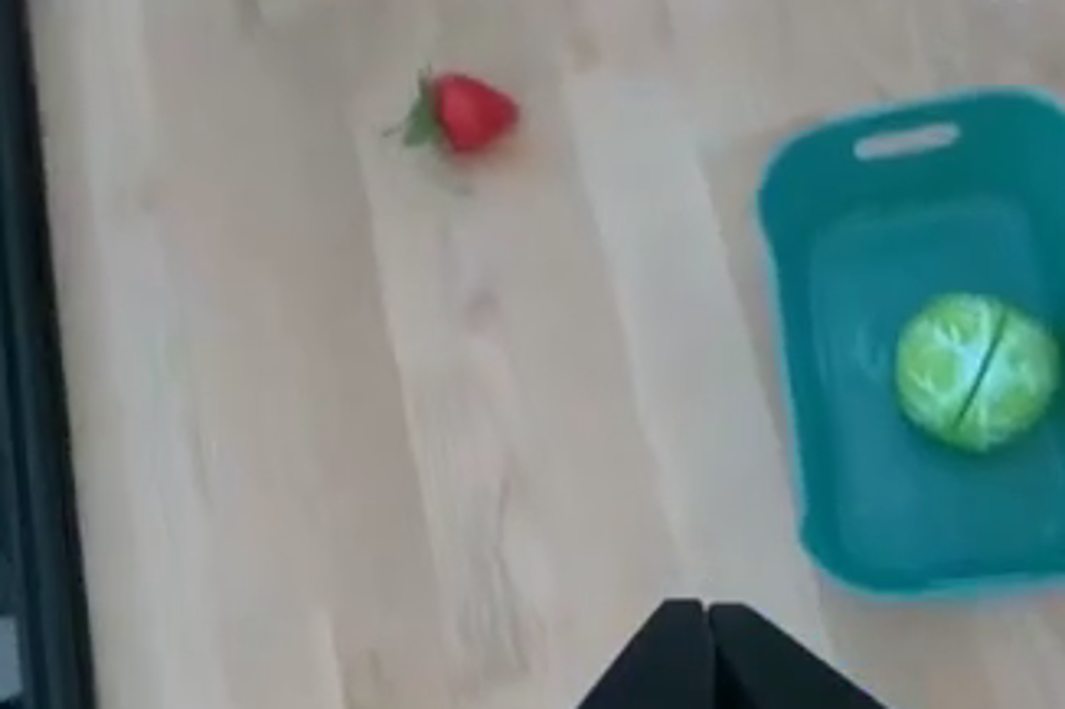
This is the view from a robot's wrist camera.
(1) Suppose the image were accidentally flipped horizontally. Would the strawberry at column 462, row 115 then show up to the left or right of the green ball?
A) left B) right
Solution: B) right
(2) Which of the strawberry at column 462, row 115 or the green ball leaves more empty space between itself and the bottom of the image?
A) the strawberry B) the green ball
Solution: A) the strawberry
(3) If a visual-servo error is the green ball's pixel position minus the strawberry at column 462, row 115's, does the x part of that error point left or right?
A) left B) right
Solution: B) right
(4) Reading the photo as a north-up map, which of the strawberry at column 462, row 115 or the green ball would you reach first when walking in from its southern edge?
A) the green ball B) the strawberry
Solution: A) the green ball
